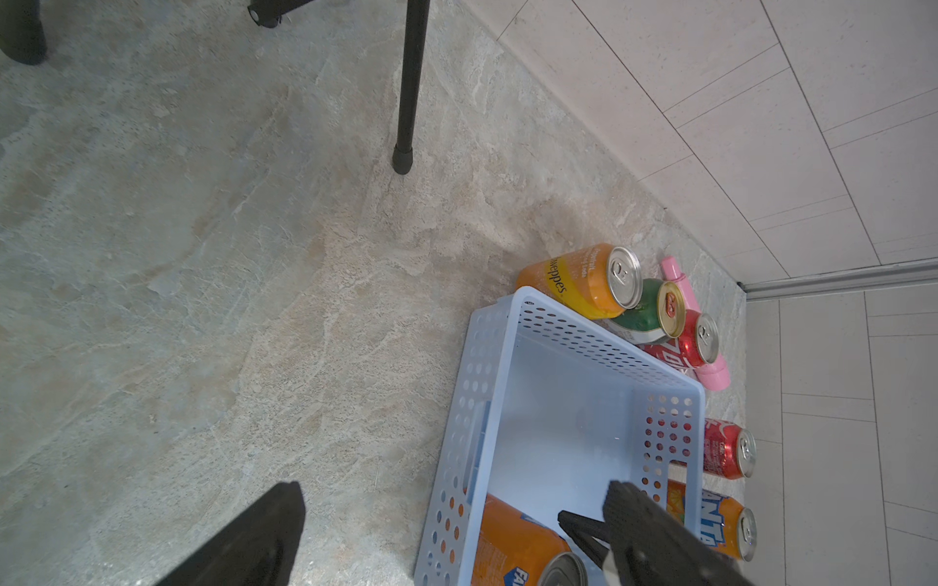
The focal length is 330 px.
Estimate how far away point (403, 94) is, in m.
0.24
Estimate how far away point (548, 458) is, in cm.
36.6
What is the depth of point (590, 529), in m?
0.24
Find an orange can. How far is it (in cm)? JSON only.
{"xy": [591, 279], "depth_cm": 28.1}
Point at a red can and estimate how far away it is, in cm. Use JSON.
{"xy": [728, 440], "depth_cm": 38.6}
